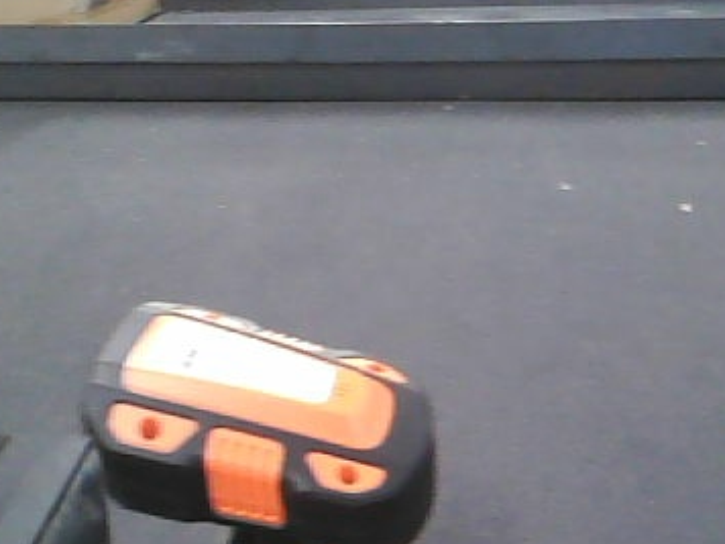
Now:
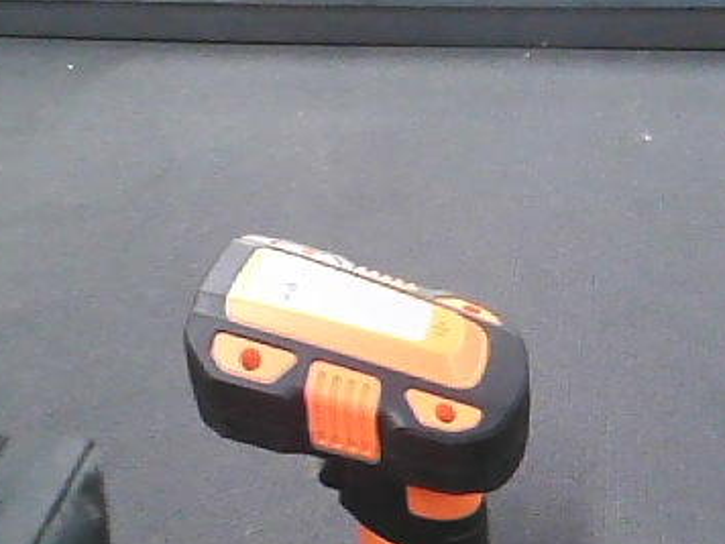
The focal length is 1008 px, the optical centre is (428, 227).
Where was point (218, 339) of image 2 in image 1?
[115, 409]
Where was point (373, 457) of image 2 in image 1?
[278, 522]
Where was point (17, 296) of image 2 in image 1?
out of view
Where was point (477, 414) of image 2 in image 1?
[380, 474]
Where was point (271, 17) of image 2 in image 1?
[194, 75]
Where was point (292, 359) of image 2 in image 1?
[191, 427]
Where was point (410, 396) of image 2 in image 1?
[312, 459]
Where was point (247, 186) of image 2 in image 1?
[169, 245]
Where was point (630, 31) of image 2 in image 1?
[547, 83]
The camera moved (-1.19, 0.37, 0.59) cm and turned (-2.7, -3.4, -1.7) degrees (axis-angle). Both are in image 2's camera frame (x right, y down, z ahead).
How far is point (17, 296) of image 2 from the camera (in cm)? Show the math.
In image 1: out of view, so can't triangulate
Depth ≈ 63.0 cm
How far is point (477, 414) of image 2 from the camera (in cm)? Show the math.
In image 1: (380, 474)
Lens distortion: small
Corrected for the turn = (380, 474) rotated by (2.7, 3.4, 1.7) degrees = (434, 423)
Disparity in x = 434 − 477 = -43 px
Pixels from centre = 434 − 428 = 6 px
Depth = (focal length × move right − pixels from centre × move ahead) ÷ disparity = (1008 × (-1.19) − 6 × 0.59) ÷ (-43) = (-1199.52 − 3.54) ÷ (-43) = -1203.06 ÷ (-43) = 28.0 cm
